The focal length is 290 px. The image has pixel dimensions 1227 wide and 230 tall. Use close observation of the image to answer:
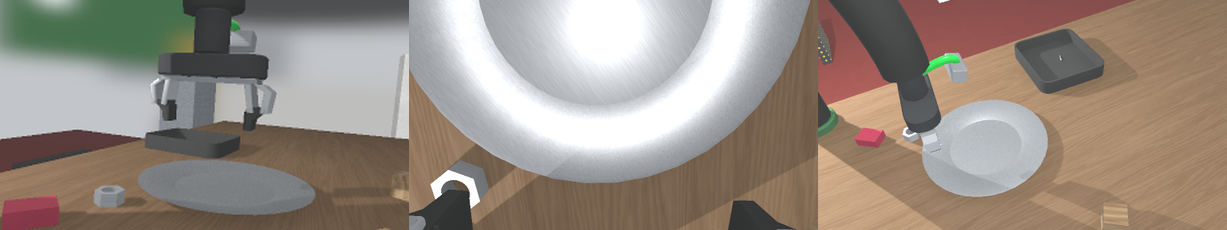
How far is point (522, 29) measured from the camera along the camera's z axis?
19.1 cm

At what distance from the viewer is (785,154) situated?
22.4 centimetres

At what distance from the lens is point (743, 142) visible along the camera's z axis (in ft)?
0.723

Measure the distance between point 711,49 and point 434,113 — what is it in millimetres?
200

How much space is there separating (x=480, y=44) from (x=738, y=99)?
0.577 ft

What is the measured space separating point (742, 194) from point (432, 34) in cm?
25.0

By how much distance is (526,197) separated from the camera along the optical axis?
23.0 centimetres

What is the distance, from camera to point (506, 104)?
0.651 ft

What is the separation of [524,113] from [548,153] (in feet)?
0.107

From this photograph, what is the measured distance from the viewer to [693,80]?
0.653 feet

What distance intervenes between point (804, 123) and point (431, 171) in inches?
11.17

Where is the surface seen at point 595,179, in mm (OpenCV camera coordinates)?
(-13, 47, 210)

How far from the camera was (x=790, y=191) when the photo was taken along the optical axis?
0.762ft

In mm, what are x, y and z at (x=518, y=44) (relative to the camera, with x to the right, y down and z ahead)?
(-64, -47, 194)

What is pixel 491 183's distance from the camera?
0.225m

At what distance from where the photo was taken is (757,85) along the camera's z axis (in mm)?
194

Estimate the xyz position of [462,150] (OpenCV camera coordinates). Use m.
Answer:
(-0.115, 0.027, 0.218)
